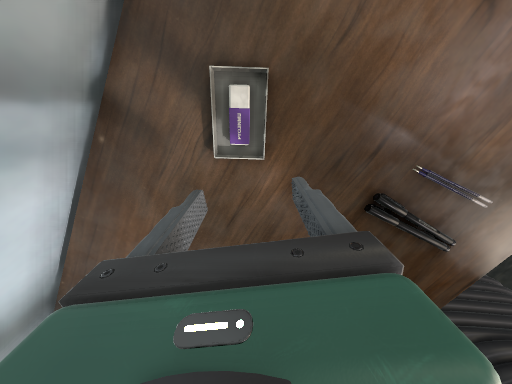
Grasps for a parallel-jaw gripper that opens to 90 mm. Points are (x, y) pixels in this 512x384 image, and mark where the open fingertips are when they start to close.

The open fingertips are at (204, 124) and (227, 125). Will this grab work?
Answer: Yes

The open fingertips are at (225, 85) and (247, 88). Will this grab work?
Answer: No

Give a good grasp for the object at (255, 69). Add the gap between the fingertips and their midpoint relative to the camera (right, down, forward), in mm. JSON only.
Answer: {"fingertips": [[204, 115], [225, 116]], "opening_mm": 24, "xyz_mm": [-47, -87, 214]}

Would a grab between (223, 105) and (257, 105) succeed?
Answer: Yes

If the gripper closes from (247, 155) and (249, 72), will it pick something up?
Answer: No

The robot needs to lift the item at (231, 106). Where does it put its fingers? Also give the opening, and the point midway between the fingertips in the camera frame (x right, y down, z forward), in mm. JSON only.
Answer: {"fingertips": [[223, 118], [258, 117]], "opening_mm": 40, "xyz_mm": [-18, -85, 215]}

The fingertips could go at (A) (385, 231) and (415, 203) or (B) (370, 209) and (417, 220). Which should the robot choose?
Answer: A

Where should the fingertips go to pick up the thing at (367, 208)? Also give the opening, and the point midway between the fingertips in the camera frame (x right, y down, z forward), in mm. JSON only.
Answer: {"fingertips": [[398, 236], [423, 210]], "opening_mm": 47, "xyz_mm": [221, 45, 266]}

